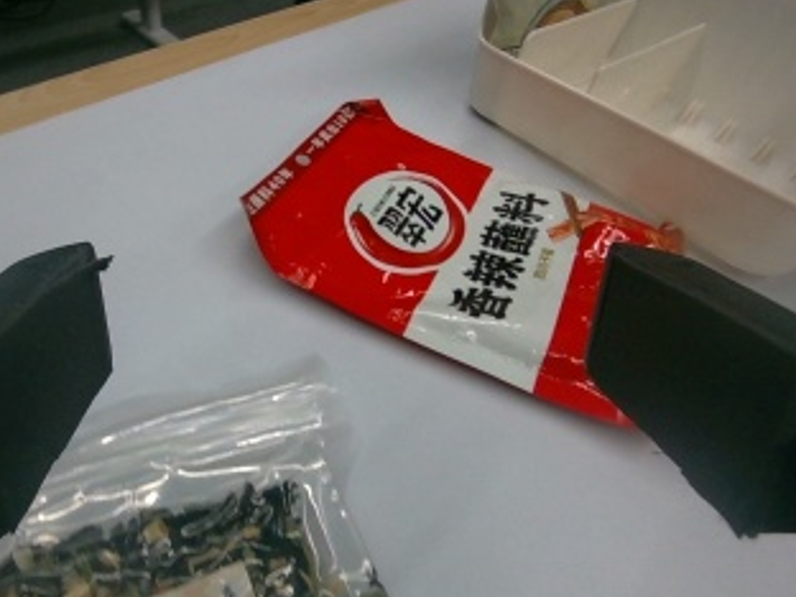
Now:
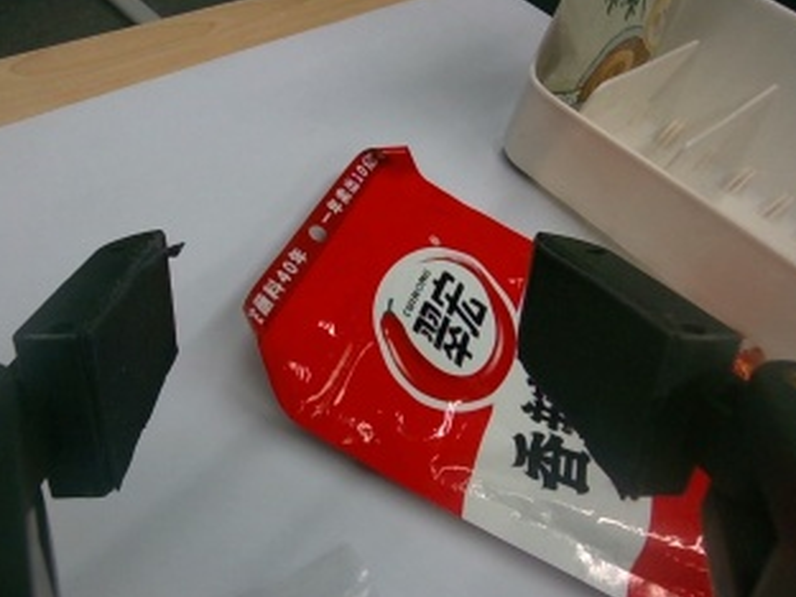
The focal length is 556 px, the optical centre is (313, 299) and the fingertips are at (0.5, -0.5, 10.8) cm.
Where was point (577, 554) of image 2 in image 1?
[494, 360]
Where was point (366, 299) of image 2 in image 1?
[339, 203]
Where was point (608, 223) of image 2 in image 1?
[557, 149]
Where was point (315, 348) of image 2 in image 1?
[296, 232]
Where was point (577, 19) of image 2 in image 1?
out of view
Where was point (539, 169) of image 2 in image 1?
[497, 113]
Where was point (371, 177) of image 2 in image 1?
[349, 123]
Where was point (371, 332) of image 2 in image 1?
[341, 224]
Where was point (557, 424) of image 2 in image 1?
[490, 282]
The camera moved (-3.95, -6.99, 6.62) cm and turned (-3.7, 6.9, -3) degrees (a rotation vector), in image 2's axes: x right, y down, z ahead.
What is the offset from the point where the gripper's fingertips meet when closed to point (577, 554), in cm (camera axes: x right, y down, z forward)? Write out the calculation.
Same point in image 1: (494, 360)
Lens distortion: small
Without the rotation = (494, 360) rotated by (3.7, -6.9, 3) degrees = (419, 330)
Shift in y = 330 - 554 = -224 px
Pixels from centre = 330 - 299 = 31 px
Depth = (focal length * move down - pixels from centre * move ahead) / shift = (556 * (-6.99) - 31 * 6.62) / (-224) = (-3886.44 - 205.22) / (-224) = -4091.66 / (-224) = 18.3 cm
Right of the camera ~ 8.8 cm
Down from the camera ~ 8.5 cm
Offset = (right, down, depth) - fingertips = (8.8, 8.5, 18.3) - (0.5, -0.5, 10.8) = (8.3, 9.0, 7.5) cm
Is that point where the fingertips would close? no
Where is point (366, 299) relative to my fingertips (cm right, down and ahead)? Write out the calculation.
Same point in image 1: (339, 203)
Lens distortion: small
Without the rotation = (339, 203) rotated by (3.7, -6.9, 3) degrees = (278, 165)
Shift in y = 165 - 299 = -134 px
Pixels from centre = 165 - 299 = -134 px
Depth = (focal length * move down - pixels from centre * move ahead) / shift = (556 * (-6.99) - (-134) * 6.62) / (-134) = (-3886.44 - (-887.08)) / (-134) = -2999.36 / (-134) = 22.4 cm
Right of the camera = (x - centre x) * depth / focal length = (366 - 313) * 22.4 / 556 = 2.1 cm
Down from the camera = (y - centre y) * depth / focal length = (299 - 299) * 22.4 / 556 = 0.0 cm
Offset = (right, down, depth) - fingertips = (2.1, 0.0, 22.4) - (0.5, -0.5, 10.8) = (1.6, 0.5, 11.6) cm
Is that point where the fingertips would close? no
